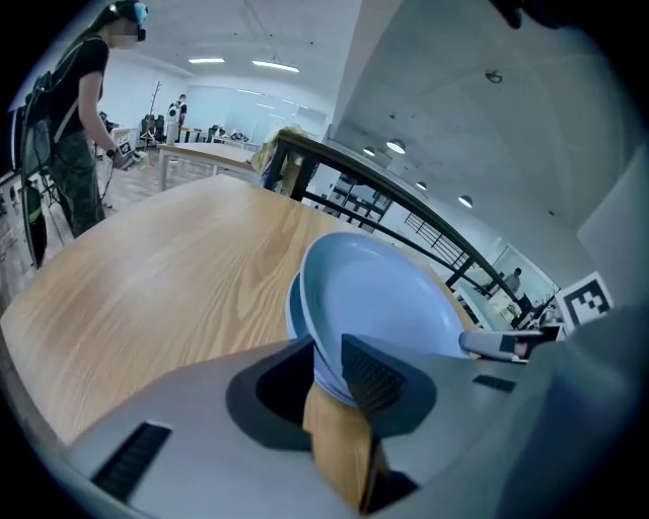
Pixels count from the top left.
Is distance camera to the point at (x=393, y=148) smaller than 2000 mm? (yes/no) No
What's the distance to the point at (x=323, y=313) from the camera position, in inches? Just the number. 5.7
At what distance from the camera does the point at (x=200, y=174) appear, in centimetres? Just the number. 225.4
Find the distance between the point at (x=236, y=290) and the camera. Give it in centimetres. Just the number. 19.7
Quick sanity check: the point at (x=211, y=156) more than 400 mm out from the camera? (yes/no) Yes
